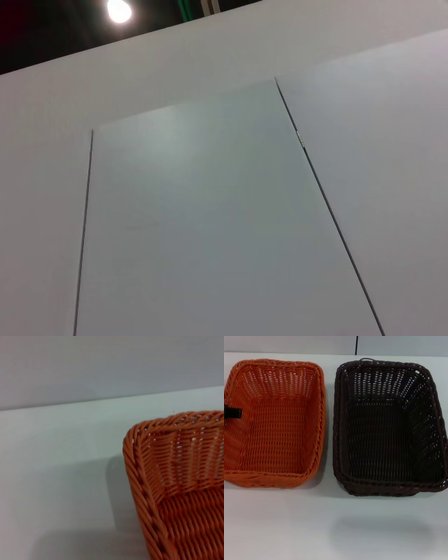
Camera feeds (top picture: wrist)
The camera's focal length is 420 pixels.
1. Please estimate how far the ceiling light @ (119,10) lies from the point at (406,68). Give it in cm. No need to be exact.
246
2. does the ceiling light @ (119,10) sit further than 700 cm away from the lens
no
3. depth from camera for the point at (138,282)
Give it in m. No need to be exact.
0.63
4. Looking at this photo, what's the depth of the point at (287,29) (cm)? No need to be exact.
104
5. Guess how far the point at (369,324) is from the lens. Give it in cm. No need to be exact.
52
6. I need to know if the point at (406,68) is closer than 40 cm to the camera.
no
